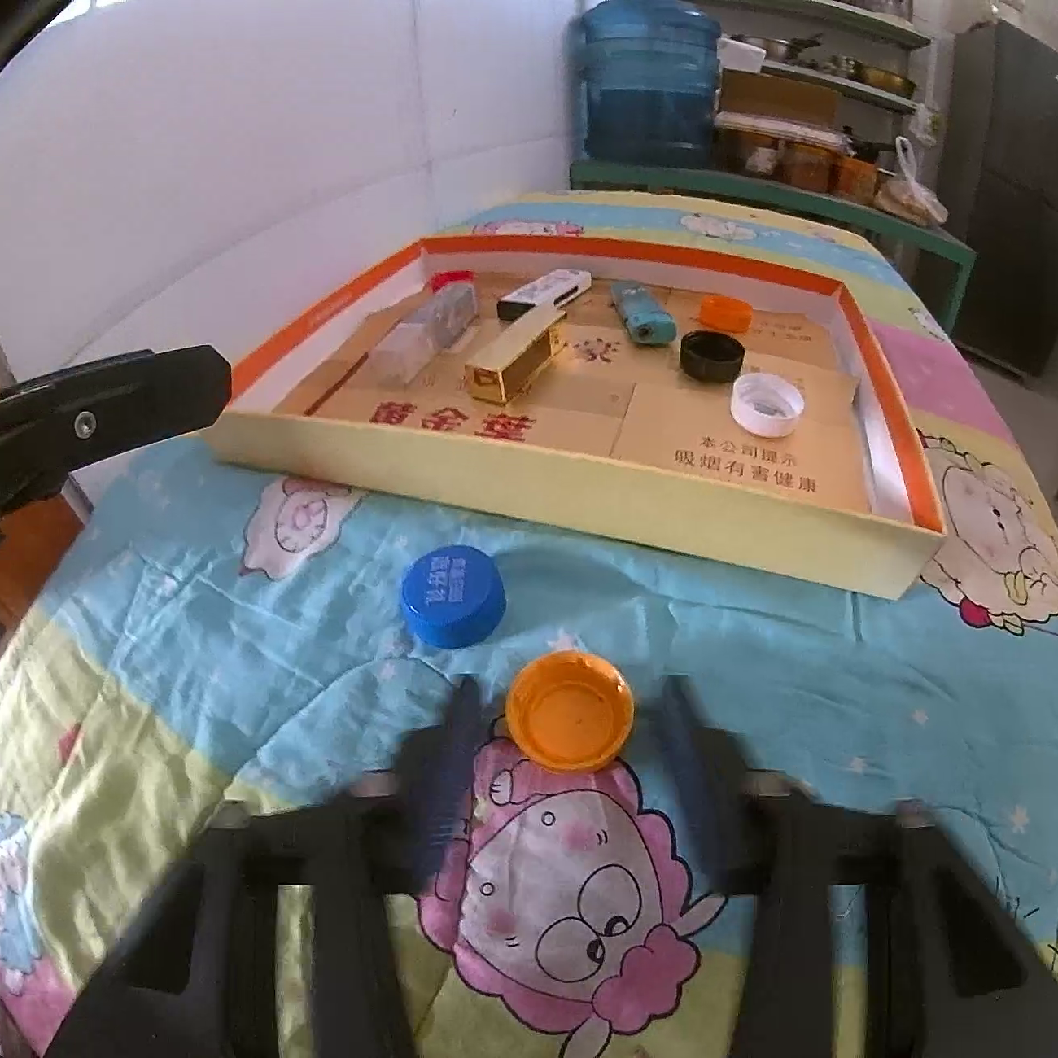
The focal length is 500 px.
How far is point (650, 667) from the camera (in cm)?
13.4
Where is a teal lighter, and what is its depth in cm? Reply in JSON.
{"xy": [641, 314], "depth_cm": 23.1}
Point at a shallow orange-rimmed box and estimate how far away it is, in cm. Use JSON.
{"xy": [584, 497], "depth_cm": 14.9}
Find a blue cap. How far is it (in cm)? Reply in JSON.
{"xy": [452, 596], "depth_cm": 13.4}
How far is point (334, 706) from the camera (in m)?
0.127
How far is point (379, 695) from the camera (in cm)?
12.9
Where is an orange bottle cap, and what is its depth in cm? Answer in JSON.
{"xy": [568, 712], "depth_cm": 11.9}
